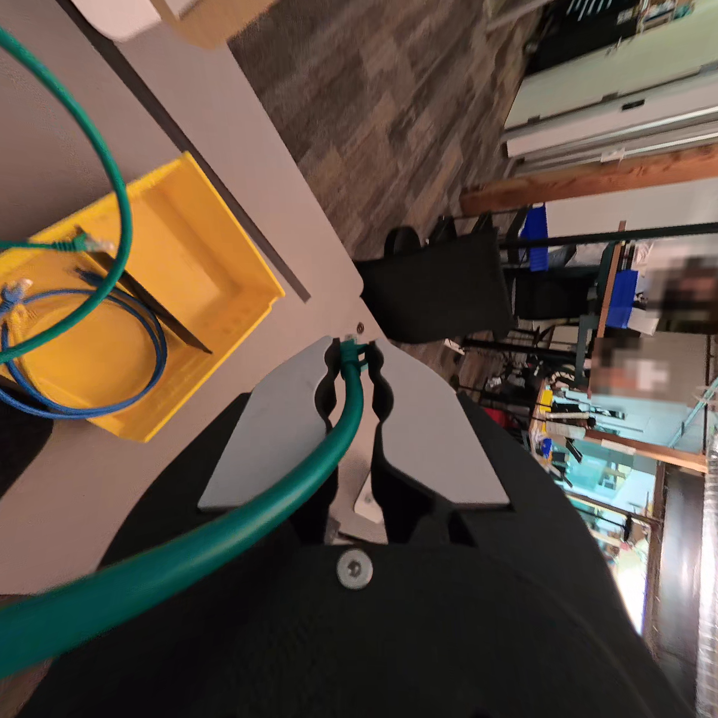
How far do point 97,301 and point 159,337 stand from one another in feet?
0.814

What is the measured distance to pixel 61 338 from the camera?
1.194ft

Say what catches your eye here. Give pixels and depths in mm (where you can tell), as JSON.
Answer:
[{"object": "green cord", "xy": [351, 392]}, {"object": "yellow bin", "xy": [217, 241], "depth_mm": 454}, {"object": "blue cord", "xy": [118, 408]}]

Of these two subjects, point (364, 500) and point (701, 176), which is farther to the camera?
point (701, 176)

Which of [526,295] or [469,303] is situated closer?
[469,303]

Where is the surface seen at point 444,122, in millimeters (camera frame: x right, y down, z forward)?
(672, -1863, 2369)

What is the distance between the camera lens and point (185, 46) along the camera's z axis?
417mm

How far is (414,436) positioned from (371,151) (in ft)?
6.931

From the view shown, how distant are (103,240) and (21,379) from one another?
0.187m

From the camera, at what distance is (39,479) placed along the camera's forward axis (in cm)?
37.1

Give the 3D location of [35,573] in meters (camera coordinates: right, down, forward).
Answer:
(-0.409, 0.272, 0.381)

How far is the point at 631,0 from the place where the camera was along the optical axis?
2.918 meters

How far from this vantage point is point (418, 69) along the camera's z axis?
6.601 feet

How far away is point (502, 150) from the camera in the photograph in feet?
11.311

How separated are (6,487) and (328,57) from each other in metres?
1.959

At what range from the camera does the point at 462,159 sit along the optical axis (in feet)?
8.875

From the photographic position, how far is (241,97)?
1.589 ft

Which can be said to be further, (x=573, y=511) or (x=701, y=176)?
(x=701, y=176)
